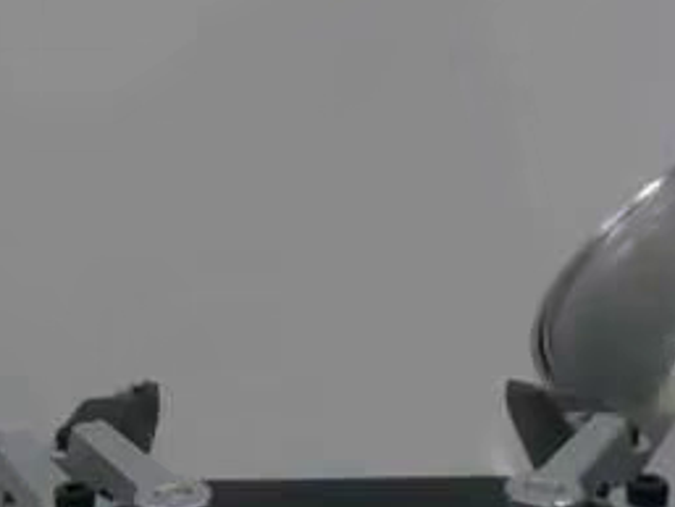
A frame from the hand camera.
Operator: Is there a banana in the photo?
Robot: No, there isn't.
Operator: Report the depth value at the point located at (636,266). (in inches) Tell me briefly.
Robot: Close to 15.9 in.
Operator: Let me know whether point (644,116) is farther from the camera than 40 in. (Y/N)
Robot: N
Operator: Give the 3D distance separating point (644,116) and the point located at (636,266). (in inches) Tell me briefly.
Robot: Roughly 10.9 in.
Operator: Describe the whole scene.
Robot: A plain, light grey surface fills most of the view. Two gripper fingers with dark tips reach in from the bottom corners, and a shiny, rounded, silver-grey object is partly visible on the right. A dark strip runs along the bottom between the fingers.
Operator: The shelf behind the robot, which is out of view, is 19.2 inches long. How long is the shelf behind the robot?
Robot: 19.2 inches
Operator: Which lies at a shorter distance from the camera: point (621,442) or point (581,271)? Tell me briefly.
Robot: Point (621,442), it seems.
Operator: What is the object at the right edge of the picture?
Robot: It is a shiny, rounded, silver-grey metallic object, only partly in view.
